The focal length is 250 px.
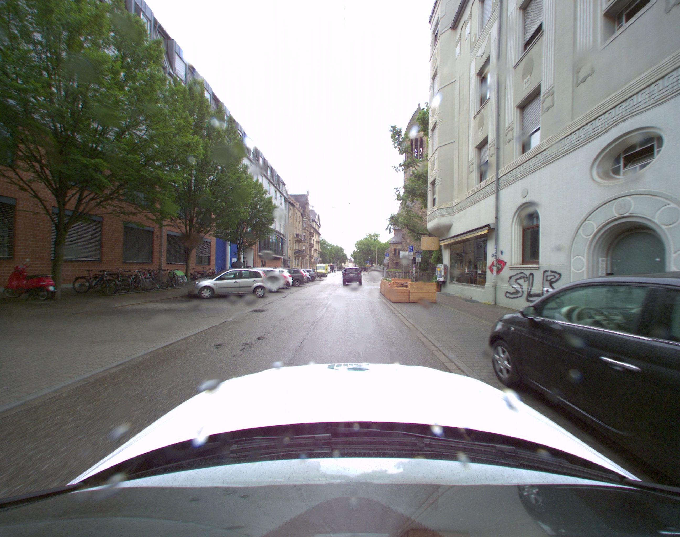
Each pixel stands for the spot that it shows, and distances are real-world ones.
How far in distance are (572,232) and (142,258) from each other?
22333mm

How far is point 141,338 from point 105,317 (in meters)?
2.81

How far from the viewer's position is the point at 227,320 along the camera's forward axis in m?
7.97

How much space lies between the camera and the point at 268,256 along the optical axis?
4278cm

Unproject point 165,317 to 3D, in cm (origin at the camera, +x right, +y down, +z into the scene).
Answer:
(-557, 154, 789)

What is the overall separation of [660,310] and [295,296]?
1343 cm

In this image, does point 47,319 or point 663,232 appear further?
point 47,319

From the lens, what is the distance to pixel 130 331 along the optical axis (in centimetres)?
602

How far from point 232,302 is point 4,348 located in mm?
7340

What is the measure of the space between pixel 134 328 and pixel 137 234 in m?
13.9

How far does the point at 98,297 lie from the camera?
34.5 ft

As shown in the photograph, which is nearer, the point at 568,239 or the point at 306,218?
the point at 568,239

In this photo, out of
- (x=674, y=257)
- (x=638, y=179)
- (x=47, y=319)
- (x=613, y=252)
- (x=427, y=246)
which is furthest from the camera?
(x=427, y=246)

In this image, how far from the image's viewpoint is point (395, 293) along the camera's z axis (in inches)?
454

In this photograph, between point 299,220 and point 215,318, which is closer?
point 215,318

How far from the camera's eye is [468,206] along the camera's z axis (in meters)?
13.1

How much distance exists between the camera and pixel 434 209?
1612 cm

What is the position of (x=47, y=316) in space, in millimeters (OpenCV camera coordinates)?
(-8167, 1350, 6978)

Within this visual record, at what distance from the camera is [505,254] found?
986 centimetres

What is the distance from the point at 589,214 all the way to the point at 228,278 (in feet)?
44.4

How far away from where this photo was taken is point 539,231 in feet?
26.2

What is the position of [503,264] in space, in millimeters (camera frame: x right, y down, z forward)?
(6217, -108, 10000)

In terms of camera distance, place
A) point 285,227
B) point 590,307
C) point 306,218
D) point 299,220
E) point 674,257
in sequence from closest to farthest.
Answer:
point 590,307 → point 674,257 → point 285,227 → point 299,220 → point 306,218
